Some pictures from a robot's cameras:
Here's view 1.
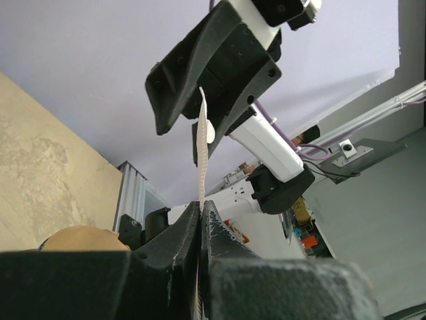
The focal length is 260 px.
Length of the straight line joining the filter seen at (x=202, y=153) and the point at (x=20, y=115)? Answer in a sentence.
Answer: Between the filter seen at (x=202, y=153) and the point at (x=20, y=115), the distance is 58.1 centimetres.
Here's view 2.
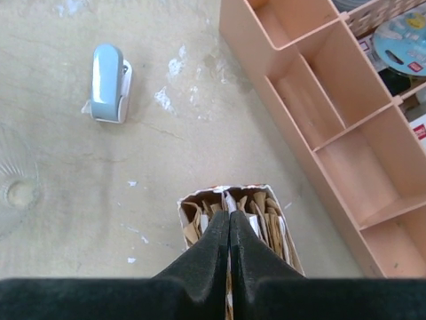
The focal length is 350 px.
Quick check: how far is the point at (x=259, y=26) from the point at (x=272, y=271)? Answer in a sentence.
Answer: The Euclidean distance from the point at (x=259, y=26) to the point at (x=272, y=271) measures 23.5 centimetres.
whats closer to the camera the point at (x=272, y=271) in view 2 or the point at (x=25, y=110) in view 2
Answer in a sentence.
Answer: Between the point at (x=272, y=271) in view 2 and the point at (x=25, y=110) in view 2, the one closer to the camera is the point at (x=272, y=271) in view 2.
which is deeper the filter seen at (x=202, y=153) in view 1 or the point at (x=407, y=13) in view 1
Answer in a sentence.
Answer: Checking the filter seen at (x=202, y=153) in view 1 against the point at (x=407, y=13) in view 1, the farther from the camera turns out to be the point at (x=407, y=13) in view 1.
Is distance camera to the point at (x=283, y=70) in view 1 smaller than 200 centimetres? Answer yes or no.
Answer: Yes
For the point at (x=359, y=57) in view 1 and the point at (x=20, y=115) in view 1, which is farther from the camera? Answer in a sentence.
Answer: Checking the point at (x=359, y=57) in view 1 against the point at (x=20, y=115) in view 1, the farther from the camera turns out to be the point at (x=359, y=57) in view 1.
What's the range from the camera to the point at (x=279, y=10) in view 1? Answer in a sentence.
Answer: The point at (x=279, y=10) in view 1 sits 22.7 centimetres from the camera.
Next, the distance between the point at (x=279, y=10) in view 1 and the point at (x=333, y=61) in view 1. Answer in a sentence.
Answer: Measured point to point, the point at (x=279, y=10) in view 1 and the point at (x=333, y=61) in view 1 are 64.2 centimetres apart.
